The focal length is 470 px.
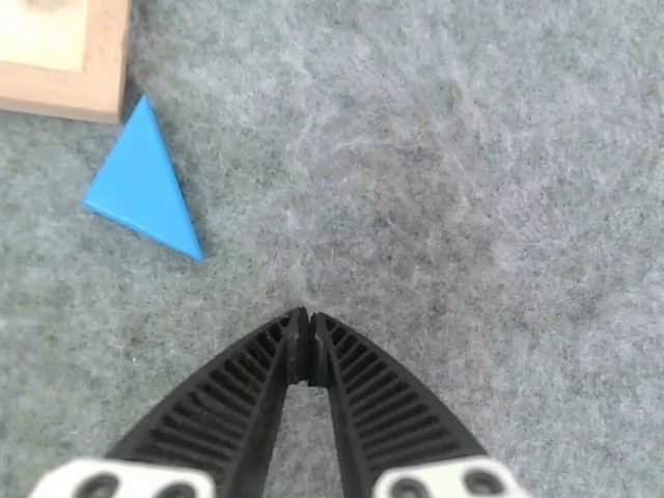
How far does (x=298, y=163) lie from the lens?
0.157 metres

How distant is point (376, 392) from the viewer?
3.86 inches

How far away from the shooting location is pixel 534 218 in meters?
0.186

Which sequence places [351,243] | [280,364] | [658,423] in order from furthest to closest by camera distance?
1. [658,423]
2. [351,243]
3. [280,364]

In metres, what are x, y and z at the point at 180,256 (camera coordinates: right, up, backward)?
(-0.044, -0.004, -0.140)

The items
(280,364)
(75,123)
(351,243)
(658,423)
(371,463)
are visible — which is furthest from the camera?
(658,423)

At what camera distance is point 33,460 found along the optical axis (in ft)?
0.399

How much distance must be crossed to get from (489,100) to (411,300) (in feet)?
0.283

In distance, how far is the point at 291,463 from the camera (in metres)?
0.143

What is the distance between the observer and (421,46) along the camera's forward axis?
0.585 feet

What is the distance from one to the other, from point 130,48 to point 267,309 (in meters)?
0.090

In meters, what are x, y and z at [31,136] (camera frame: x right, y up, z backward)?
(-0.082, 0.030, -0.131)

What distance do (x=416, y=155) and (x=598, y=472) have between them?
0.459 feet

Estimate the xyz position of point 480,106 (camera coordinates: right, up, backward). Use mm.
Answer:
(60, 54, -184)

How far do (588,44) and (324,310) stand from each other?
6.61 inches

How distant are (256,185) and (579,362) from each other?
0.141 m

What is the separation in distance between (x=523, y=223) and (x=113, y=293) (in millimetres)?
148

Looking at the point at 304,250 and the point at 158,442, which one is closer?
the point at 158,442

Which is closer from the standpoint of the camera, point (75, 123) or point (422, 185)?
point (75, 123)

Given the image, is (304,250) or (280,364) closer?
(280,364)

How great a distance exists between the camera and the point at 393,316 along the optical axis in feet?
0.529

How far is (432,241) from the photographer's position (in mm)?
170

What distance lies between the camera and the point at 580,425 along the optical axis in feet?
0.593
